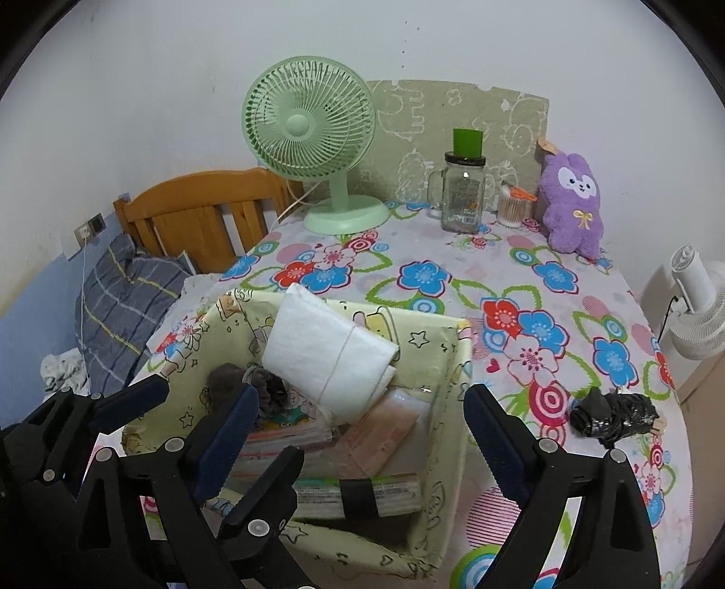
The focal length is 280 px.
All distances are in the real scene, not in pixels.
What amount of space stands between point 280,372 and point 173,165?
90.0cm

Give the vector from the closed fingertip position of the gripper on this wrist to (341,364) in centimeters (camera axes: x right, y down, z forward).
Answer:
(-1.3, -0.1, 5.1)

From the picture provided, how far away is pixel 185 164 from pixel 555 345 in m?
1.01

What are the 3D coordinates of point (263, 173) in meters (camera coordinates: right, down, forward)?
(-0.243, -0.341, 0.607)

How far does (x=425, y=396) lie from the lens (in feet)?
0.73

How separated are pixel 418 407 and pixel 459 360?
0.259ft

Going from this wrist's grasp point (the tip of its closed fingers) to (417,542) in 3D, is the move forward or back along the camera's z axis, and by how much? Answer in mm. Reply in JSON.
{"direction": "back", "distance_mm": 32}

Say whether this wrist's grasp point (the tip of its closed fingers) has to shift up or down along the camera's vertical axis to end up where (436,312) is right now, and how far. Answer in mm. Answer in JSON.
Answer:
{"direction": "up", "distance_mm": 34}

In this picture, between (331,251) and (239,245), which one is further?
(239,245)

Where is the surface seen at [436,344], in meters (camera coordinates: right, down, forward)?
(0.053, 0.024, 0.190)

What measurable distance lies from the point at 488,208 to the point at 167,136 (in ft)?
3.16

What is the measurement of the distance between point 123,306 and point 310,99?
0.86 m

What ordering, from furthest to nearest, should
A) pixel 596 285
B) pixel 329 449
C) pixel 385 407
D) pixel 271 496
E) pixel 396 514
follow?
1. pixel 596 285
2. pixel 385 407
3. pixel 329 449
4. pixel 396 514
5. pixel 271 496

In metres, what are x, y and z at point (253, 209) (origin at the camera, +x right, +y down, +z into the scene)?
(-0.294, -0.279, 0.697)

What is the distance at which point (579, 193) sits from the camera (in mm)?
363

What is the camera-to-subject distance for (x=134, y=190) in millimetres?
785

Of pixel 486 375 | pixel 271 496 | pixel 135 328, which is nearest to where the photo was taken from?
pixel 271 496

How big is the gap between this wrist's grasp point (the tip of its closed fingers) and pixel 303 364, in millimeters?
72

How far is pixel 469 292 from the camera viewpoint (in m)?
0.35

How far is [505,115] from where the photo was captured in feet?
1.33

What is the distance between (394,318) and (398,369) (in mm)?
49

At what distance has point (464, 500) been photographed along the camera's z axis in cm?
16.8

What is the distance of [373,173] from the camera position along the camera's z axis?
0.58 metres

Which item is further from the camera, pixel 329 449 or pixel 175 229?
pixel 175 229

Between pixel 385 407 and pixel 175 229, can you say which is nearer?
pixel 385 407

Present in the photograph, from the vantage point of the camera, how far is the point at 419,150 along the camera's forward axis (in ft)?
1.71

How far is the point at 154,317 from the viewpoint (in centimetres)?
68.1
